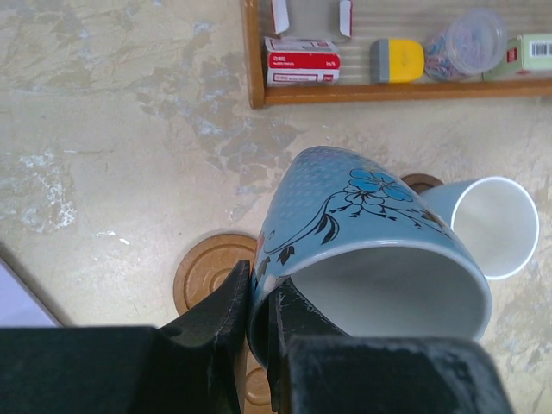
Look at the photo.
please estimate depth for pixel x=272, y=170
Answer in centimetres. Roughly 34.9 centimetres.
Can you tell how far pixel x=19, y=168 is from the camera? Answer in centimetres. Roughly 31.1 centimetres.
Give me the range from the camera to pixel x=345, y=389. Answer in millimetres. Roughly 31 millimetres.
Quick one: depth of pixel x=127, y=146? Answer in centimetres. Roughly 32.6 centimetres.
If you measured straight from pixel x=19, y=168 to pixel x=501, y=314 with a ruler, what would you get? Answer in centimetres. Roughly 54.2 centimetres.
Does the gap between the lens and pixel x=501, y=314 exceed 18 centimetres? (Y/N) Y.
